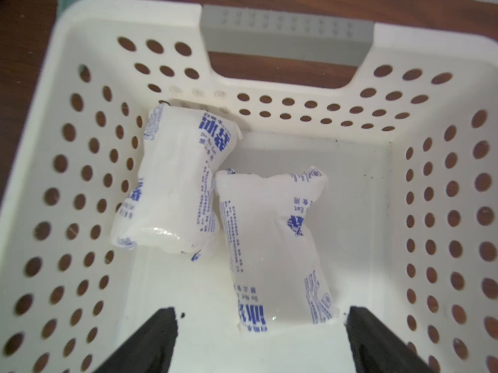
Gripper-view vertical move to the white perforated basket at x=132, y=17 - Up
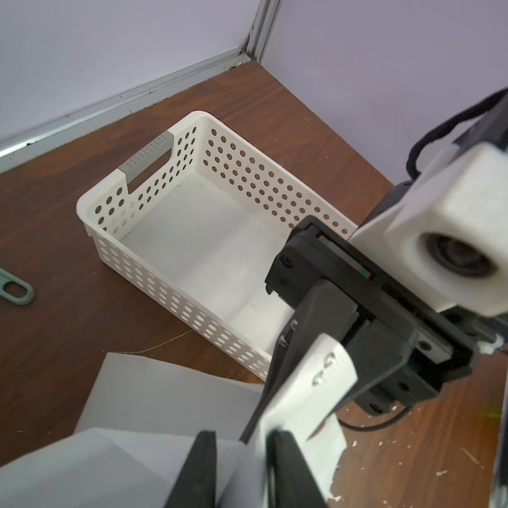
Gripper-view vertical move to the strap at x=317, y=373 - Up
